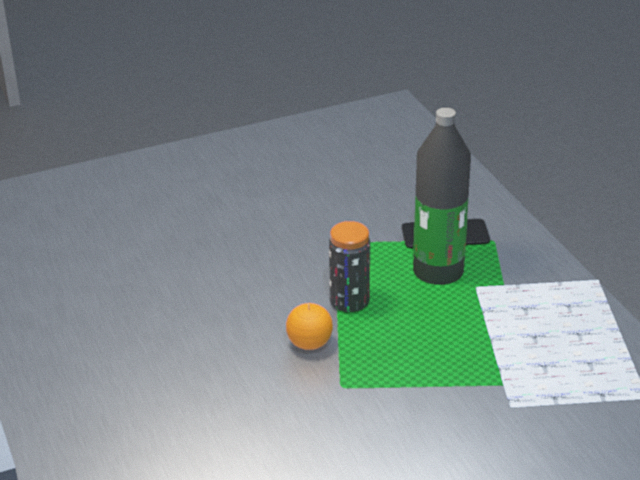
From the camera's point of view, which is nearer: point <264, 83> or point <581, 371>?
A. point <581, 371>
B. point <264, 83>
A
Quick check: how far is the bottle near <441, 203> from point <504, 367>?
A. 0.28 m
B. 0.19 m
A
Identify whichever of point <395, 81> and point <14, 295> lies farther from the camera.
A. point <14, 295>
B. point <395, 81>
B
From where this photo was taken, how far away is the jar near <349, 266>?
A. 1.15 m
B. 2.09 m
B
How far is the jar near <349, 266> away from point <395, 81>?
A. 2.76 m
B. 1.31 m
A
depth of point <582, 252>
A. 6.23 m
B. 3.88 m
B
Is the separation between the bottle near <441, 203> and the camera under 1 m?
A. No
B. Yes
A
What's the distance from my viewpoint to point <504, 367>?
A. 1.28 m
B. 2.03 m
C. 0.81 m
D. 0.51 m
B
